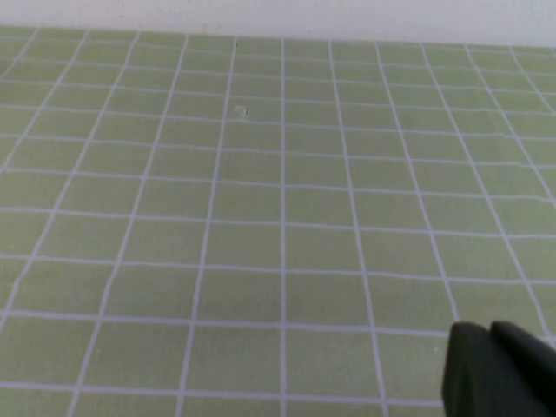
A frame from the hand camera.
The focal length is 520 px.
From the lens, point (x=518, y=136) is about 44 cm away.
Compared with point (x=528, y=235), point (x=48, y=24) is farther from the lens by 15 cm.
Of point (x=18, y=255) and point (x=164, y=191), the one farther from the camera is point (x=164, y=191).
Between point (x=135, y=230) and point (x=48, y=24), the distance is 30 cm.
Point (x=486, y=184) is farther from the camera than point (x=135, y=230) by 8 cm.
